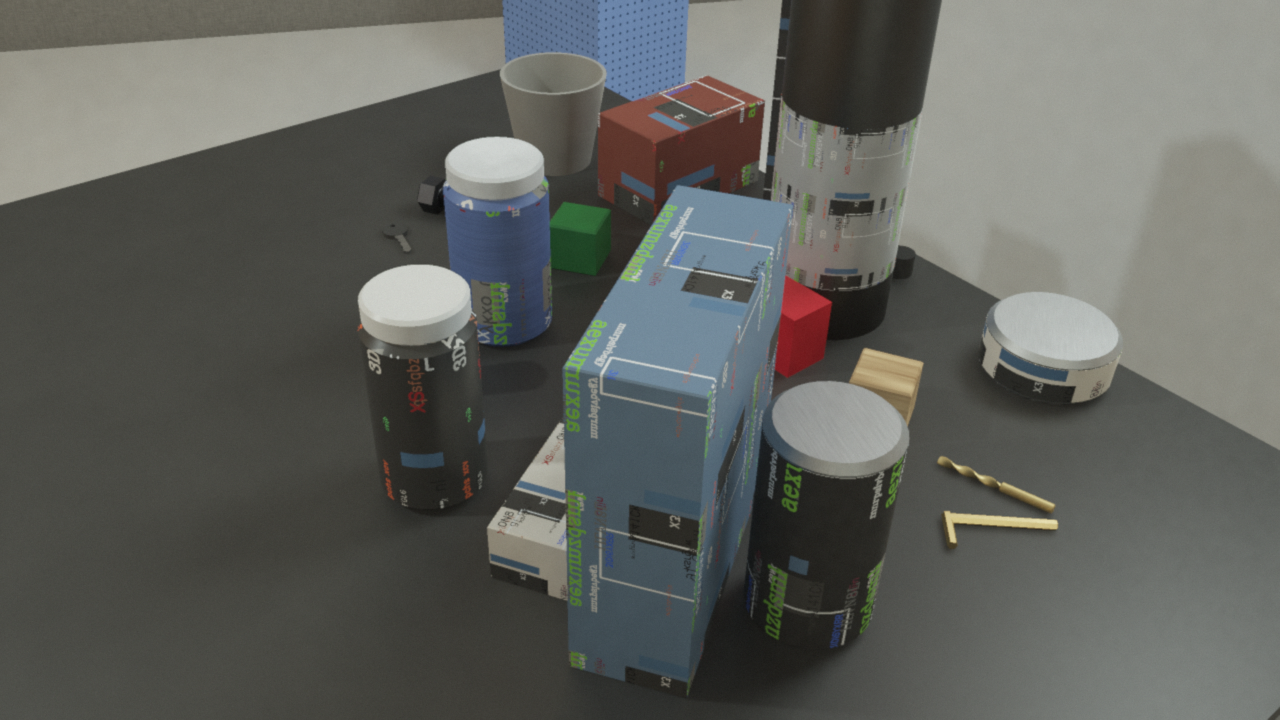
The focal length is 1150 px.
Query: Compute the depth of the cap at x=904, y=262 in camera coordinates.
Result: ~84 centimeters
Query: is the cube at x=580, y=238 behind the hex key at x=990, y=521 depth-wise
Answer yes or no.
Result: yes
Query: Guess how far the spot at pixel x=591, y=505 is from the lens.
Result: ~49 centimeters
